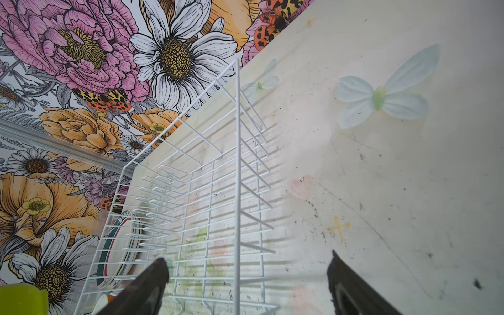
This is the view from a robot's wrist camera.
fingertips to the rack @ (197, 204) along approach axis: 10in
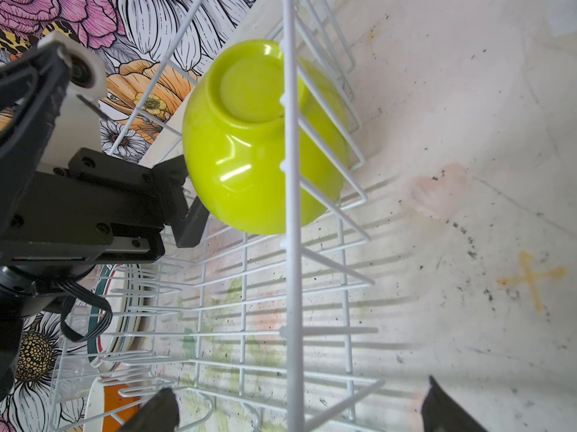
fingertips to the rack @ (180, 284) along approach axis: 11in
